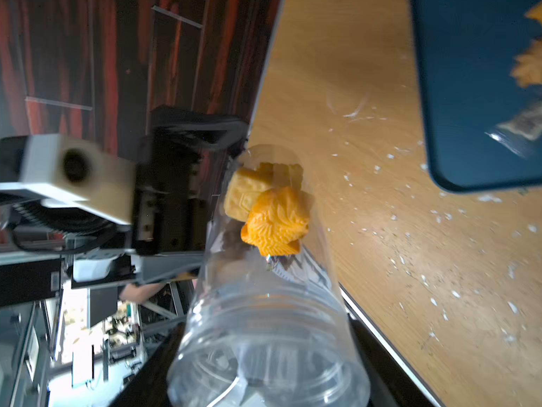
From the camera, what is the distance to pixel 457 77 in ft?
0.95

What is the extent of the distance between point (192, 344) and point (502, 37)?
1.262 ft

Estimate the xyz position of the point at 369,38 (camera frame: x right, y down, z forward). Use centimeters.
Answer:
(15.6, -24.7, 37.8)

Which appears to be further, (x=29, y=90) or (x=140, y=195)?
(x=29, y=90)

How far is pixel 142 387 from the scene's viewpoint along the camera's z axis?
0.213 feet

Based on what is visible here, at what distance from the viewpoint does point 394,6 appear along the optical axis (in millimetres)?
345

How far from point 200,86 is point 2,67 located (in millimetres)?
383

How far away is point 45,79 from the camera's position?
1.540 ft

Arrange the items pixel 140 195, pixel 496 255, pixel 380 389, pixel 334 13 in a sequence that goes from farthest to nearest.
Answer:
pixel 334 13 → pixel 496 255 → pixel 140 195 → pixel 380 389

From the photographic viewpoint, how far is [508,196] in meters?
0.26

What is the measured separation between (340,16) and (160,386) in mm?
528

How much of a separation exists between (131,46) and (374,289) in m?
0.67

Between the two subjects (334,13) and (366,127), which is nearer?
(366,127)

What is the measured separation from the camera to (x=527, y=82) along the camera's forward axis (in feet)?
0.79

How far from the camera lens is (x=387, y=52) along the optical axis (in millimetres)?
355

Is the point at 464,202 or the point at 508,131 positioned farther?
the point at 464,202

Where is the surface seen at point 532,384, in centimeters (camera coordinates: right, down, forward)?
(26.5, 17.2, 25.2)

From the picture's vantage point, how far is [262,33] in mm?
630

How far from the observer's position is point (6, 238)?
588 mm

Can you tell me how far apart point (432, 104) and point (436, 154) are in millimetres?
62

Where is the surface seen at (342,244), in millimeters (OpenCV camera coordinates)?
(129, 69, 432)

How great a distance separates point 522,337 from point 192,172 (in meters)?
0.37

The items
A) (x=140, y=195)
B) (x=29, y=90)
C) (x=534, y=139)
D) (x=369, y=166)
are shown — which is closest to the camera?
(x=140, y=195)
